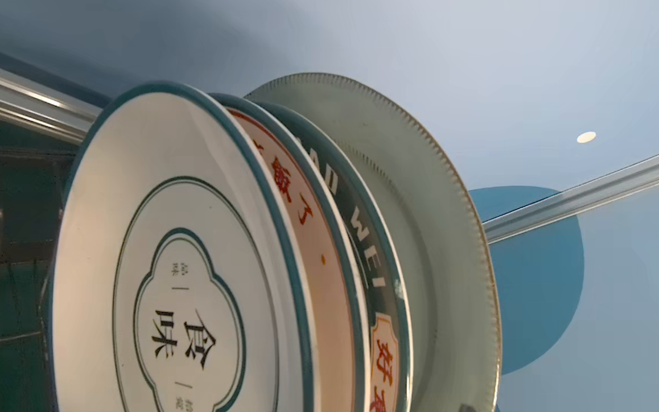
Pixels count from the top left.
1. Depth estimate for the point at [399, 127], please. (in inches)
6.3
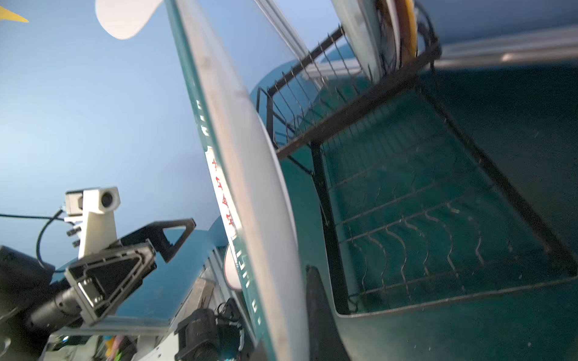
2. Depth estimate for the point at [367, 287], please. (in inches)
15.3
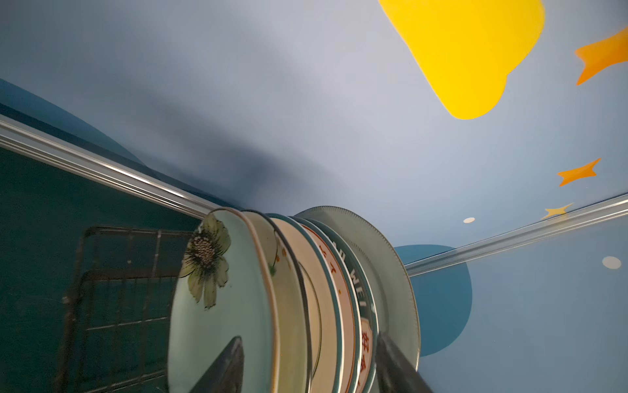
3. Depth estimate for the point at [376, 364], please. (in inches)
3.3
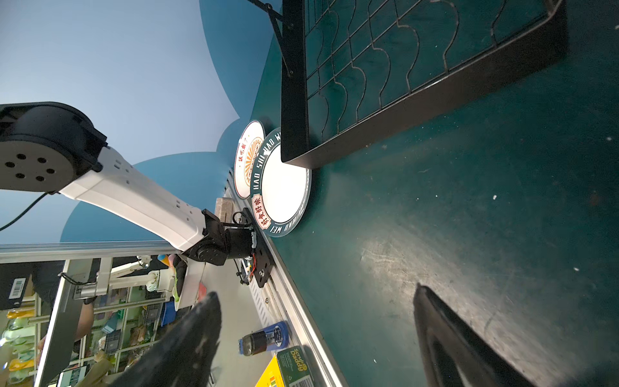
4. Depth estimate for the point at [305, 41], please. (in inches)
16.0
